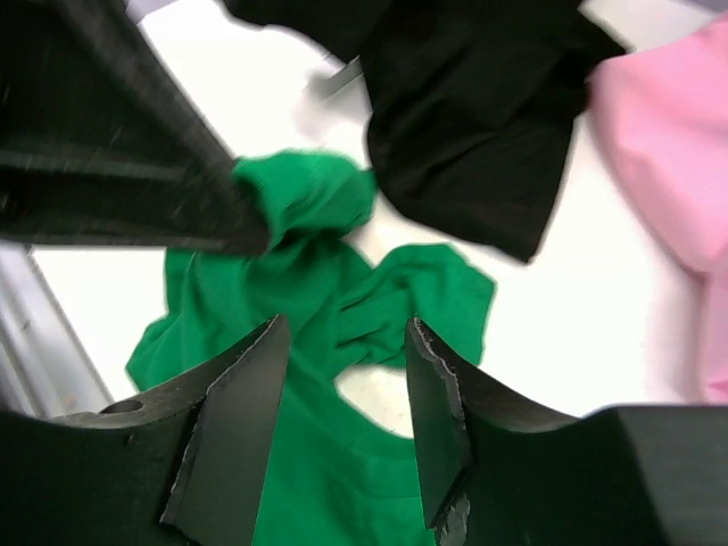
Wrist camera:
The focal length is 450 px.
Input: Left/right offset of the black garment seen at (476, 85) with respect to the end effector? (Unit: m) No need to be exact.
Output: right by 0.11
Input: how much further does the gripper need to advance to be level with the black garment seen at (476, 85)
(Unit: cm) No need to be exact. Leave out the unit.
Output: 32
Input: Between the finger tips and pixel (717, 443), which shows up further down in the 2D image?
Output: Pixel (717, 443)
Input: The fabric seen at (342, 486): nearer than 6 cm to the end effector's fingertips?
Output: No
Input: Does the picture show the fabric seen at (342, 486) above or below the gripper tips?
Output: Below
